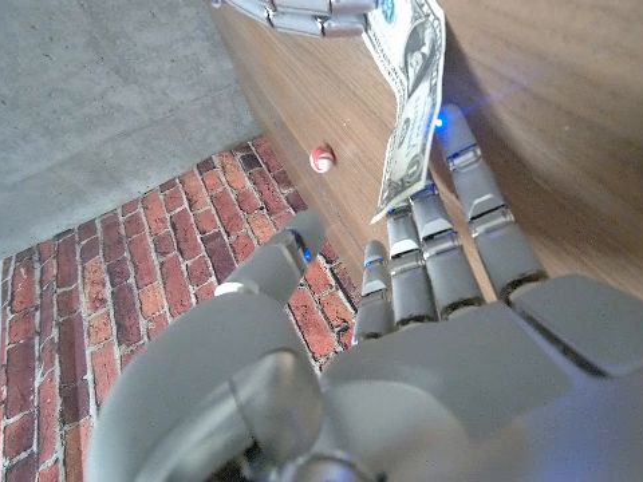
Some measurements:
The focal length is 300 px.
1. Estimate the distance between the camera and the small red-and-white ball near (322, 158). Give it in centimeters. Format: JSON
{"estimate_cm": 39.3}
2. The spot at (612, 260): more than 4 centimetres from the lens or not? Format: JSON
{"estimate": true}
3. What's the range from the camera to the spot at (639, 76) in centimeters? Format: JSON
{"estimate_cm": 8.0}
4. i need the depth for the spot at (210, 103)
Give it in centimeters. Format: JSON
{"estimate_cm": 105.6}
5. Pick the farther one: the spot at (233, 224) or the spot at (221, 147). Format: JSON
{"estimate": "spot at (221, 147)"}
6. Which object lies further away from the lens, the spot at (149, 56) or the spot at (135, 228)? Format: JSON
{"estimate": "spot at (135, 228)"}
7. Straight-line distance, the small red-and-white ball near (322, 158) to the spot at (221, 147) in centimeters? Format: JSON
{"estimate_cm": 91.4}
